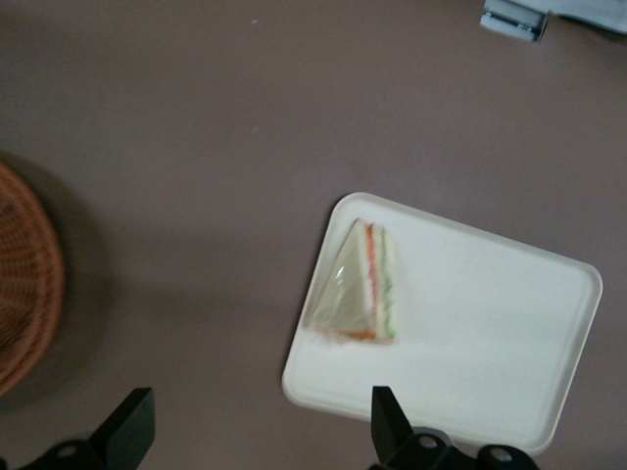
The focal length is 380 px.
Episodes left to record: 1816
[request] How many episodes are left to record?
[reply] 1816 episodes
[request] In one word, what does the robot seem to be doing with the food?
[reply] Moving
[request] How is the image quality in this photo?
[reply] The photo is dim and slightly soft, with muted colours.
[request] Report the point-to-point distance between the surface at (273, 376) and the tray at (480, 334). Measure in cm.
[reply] 26.9
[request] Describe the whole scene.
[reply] A wrapped triangular sandwich sits on a white rectangular tray on a plain brownish-grey surface. Part of a round brown woven basket shows at the left edge. Black gripper fingers reach in from the bottom, and a pale grey object pokes in at the top right corner.
